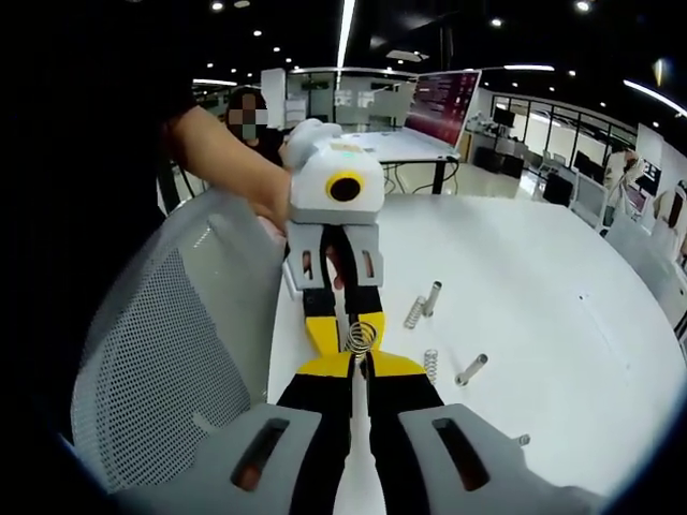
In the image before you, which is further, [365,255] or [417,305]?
[417,305]

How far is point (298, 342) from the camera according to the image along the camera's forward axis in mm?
262

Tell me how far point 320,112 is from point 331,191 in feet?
19.789

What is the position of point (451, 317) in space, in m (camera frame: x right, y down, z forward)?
(0.141, 0.092, 0.295)

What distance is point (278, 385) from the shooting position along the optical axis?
213 mm

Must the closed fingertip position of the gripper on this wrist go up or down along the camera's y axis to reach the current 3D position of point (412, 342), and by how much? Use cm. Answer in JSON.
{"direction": "down", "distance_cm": 5.2}

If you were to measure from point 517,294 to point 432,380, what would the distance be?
239 mm

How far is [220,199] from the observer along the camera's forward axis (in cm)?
27.9

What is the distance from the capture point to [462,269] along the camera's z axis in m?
0.379

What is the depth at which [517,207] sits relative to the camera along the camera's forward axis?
649 millimetres

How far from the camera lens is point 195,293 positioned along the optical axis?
203 mm

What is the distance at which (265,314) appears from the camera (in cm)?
30.1

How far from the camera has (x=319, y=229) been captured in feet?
0.610

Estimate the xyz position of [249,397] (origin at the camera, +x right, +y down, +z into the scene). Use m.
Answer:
(-0.119, 0.167, 0.204)

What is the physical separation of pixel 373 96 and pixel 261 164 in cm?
590.2

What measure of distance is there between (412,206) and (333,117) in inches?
221.37

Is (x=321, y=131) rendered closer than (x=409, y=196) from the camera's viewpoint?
Yes

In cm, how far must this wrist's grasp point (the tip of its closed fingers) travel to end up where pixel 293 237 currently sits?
10.4

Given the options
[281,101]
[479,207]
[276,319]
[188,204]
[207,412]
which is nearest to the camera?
[207,412]

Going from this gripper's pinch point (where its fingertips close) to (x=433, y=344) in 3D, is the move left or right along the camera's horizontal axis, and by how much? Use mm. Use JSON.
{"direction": "right", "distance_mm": 98}

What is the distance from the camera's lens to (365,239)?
0.192 m

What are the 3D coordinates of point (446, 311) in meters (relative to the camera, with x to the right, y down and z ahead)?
(0.135, 0.086, 0.303)

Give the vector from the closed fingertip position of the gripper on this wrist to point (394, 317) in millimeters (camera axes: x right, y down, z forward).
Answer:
(53, 26, 173)

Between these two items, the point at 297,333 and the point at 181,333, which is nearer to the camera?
the point at 181,333

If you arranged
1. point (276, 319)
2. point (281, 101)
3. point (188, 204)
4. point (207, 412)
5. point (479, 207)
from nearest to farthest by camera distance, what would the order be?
point (207, 412) < point (188, 204) < point (276, 319) < point (479, 207) < point (281, 101)

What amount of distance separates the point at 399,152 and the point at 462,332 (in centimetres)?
41.6

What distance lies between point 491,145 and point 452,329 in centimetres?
533.7
